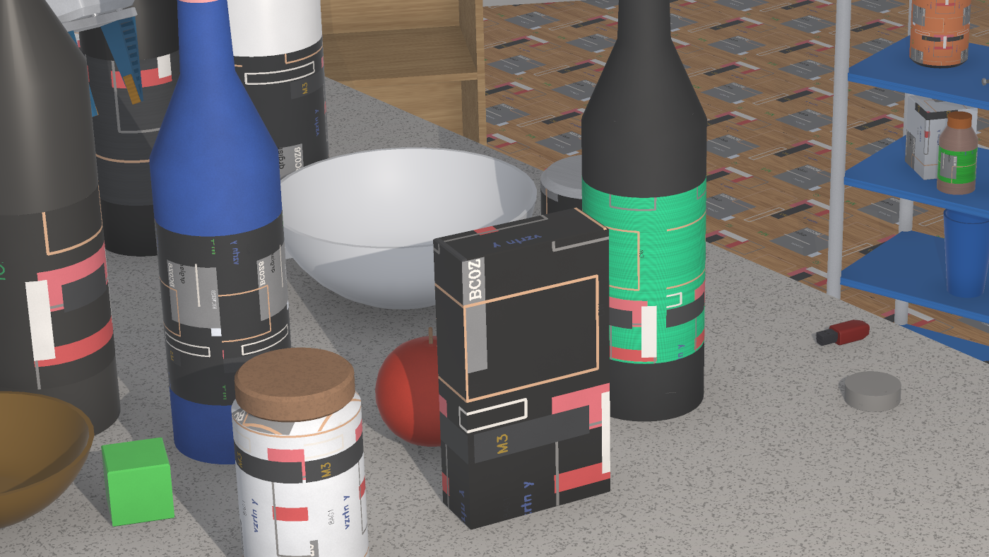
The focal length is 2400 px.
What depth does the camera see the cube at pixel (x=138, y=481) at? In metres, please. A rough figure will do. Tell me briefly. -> Estimated at 1.4 m.
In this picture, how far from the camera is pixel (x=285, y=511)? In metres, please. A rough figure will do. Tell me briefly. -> Pixel (x=285, y=511) sits about 1.3 m away.
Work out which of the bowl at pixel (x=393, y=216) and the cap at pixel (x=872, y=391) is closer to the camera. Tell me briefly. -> That's the cap.
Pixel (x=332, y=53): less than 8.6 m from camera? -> Yes
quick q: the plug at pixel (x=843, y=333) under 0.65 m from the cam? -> No
